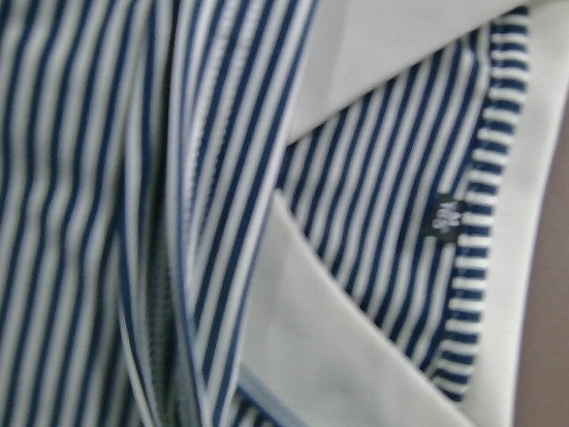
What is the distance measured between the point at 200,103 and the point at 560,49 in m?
0.121

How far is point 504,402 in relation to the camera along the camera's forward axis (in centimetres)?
15.3

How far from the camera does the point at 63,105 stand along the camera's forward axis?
12.9 centimetres

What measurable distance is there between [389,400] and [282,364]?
0.035 m

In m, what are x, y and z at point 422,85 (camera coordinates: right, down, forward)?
(0.044, -0.041, 0.152)

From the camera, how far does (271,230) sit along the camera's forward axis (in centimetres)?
14.2

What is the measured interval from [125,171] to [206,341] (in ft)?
0.169

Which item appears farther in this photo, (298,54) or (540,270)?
(540,270)

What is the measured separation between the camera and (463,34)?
151mm

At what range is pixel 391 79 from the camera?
0.151m

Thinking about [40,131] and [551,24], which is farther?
[551,24]

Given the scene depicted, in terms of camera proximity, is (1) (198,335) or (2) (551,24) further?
(2) (551,24)

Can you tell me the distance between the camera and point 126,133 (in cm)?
13.0

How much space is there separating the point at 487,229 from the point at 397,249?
1.24 inches

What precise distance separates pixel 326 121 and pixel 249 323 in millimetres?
65

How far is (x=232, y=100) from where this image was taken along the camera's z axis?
0.134 metres

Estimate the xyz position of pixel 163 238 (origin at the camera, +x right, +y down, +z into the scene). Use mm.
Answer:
(-33, 7, 132)

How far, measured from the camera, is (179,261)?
0.129 metres

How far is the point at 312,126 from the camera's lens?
14.4 cm

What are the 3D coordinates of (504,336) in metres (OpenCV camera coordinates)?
(0.072, 0.040, 0.153)

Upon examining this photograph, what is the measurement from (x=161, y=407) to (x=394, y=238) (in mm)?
85
